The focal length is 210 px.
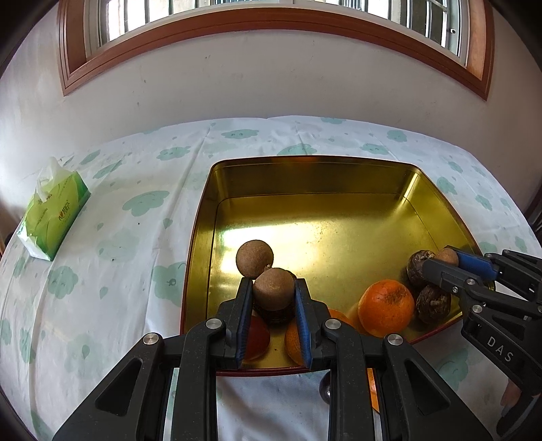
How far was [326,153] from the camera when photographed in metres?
0.302

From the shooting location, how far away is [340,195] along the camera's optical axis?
0.230 meters

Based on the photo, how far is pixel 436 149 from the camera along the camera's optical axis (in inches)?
14.55

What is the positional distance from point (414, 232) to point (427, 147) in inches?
13.10

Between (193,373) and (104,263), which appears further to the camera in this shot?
(104,263)

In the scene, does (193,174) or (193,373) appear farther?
(193,174)

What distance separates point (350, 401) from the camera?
0.132ft

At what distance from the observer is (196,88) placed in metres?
0.436

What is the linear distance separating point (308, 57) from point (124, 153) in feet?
1.604

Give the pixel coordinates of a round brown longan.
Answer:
(273, 295)

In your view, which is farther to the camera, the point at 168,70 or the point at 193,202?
the point at 168,70

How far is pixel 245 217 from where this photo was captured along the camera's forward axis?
20.8 cm

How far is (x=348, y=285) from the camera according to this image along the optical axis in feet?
0.523

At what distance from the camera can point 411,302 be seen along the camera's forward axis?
0.114 m

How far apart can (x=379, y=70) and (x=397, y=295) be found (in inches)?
23.42

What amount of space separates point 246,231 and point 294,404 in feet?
0.503

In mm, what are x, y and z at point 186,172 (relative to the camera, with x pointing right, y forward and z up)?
(-120, 267, 80)

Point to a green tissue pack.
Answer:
[51, 213]

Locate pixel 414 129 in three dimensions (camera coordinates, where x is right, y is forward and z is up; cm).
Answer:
(46.9, 51.3, 33.1)

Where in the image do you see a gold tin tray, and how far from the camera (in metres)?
[305, 160], 0.198 metres
